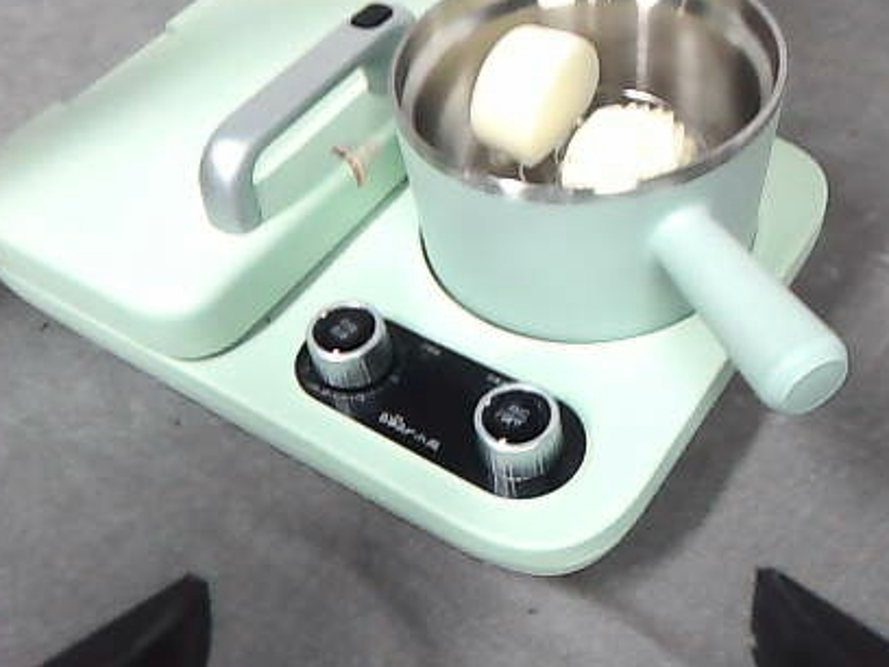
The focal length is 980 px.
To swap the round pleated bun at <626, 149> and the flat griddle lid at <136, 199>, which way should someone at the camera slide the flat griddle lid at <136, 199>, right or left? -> Right.
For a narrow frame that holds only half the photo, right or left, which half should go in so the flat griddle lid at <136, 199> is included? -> Left.
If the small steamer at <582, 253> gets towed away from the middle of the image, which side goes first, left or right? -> Right.
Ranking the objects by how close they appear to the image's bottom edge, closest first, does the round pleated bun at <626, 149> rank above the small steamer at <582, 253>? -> No.
